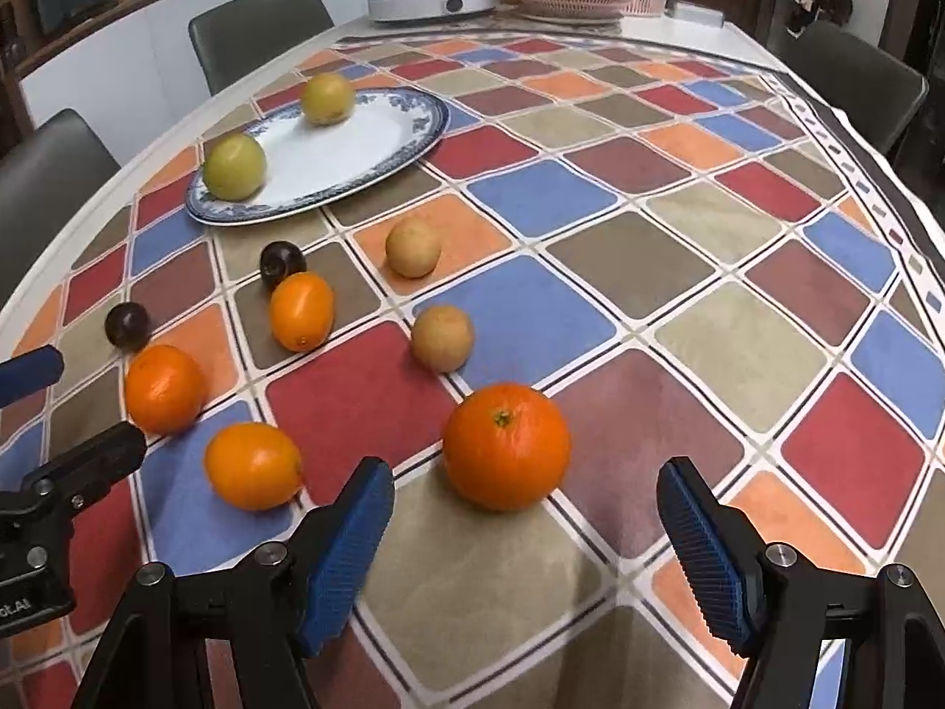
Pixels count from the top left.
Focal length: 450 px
Quick one: is the orange seen at (508, 442) under 5 cm wide? Reply YES or NO.
Answer:
YES
What's nearer the camera in this picture, the orange seen at (508, 442) or the blue-and-white plate?
Answer:
orange
